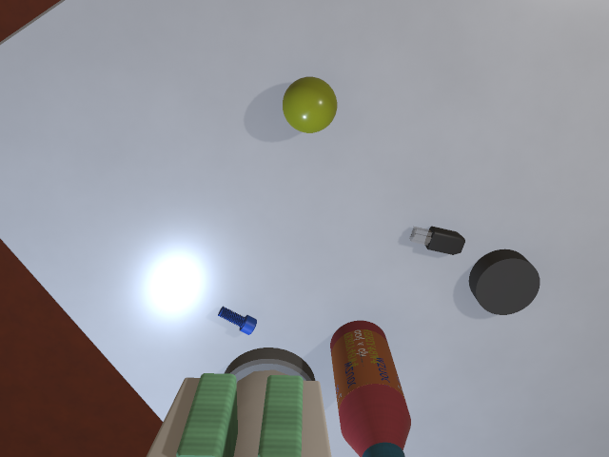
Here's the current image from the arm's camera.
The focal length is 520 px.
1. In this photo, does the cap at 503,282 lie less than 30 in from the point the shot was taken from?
yes
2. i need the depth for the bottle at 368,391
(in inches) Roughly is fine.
15 in
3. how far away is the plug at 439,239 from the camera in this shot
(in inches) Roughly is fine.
17 in
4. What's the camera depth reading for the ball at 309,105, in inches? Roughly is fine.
14 in
